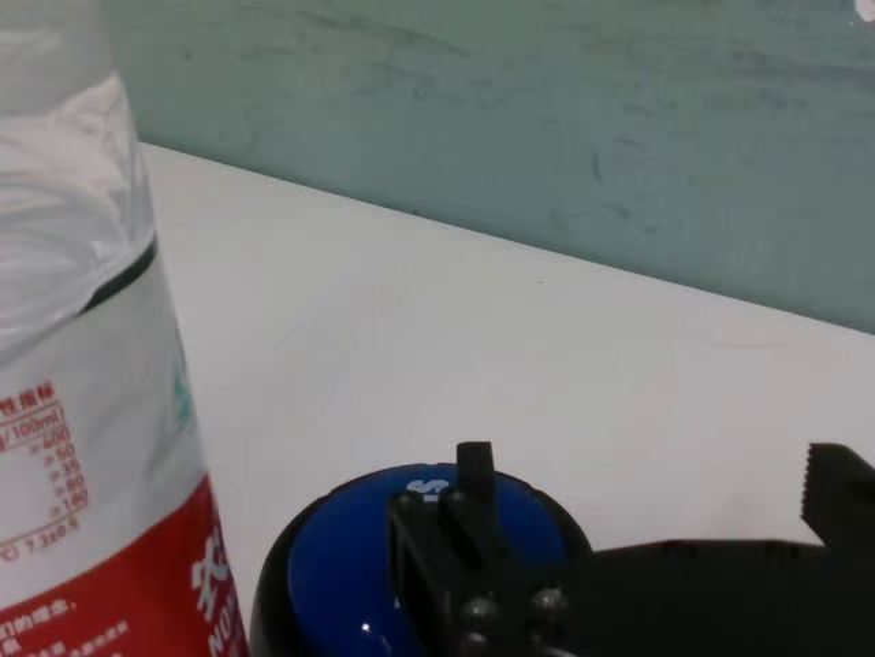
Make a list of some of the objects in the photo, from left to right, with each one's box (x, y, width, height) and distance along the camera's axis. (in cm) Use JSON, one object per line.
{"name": "clear plastic water bottle", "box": [0, 0, 246, 657], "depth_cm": 11.3}
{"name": "blue and black lid", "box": [250, 464, 339, 193], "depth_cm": 18.2}

